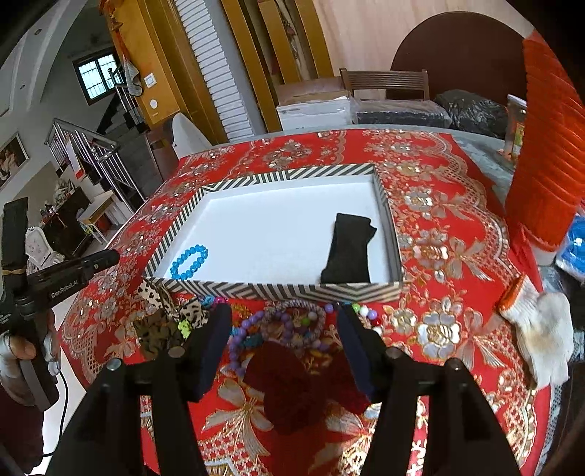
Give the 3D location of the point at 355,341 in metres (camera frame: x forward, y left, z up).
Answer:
(0.087, -0.031, -0.039)

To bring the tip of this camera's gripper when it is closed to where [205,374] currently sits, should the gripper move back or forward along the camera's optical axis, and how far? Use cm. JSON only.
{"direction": "back", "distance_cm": 5.7}

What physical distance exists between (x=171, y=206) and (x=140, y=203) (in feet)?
7.15

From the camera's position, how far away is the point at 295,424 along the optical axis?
0.15m

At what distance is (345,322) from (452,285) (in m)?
0.18

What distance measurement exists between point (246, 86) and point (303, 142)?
0.87m

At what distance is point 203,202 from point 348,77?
81.4 centimetres

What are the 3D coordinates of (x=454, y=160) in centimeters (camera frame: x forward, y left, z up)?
(33.9, -36.1, 18.9)

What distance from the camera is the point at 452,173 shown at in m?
0.31

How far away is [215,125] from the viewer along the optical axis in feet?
3.82

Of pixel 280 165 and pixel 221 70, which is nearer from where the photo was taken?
pixel 280 165

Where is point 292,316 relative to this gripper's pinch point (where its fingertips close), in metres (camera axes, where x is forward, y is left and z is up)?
(0.091, -0.009, -0.030)

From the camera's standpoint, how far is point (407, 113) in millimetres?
515

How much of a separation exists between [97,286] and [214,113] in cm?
116.9

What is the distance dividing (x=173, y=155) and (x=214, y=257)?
1.22 metres

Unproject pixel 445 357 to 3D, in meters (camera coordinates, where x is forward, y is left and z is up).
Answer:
(0.147, -0.149, -0.097)

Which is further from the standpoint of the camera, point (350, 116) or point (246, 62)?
point (246, 62)

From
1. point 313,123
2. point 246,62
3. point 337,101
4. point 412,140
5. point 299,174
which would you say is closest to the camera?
point 299,174

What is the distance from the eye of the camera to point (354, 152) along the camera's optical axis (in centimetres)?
44.2

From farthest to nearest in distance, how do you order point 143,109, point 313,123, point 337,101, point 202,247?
1. point 143,109
2. point 313,123
3. point 337,101
4. point 202,247

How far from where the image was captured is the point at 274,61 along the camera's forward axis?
0.90 meters

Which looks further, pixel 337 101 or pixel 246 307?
pixel 337 101

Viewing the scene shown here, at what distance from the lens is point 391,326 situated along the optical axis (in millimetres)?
187

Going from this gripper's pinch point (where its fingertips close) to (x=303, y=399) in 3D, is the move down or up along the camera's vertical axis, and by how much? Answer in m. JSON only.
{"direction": "down", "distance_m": 0.093}

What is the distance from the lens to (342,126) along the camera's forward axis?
1.901ft

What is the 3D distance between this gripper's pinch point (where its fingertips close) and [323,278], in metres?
0.09

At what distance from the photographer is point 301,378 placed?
0.583ft
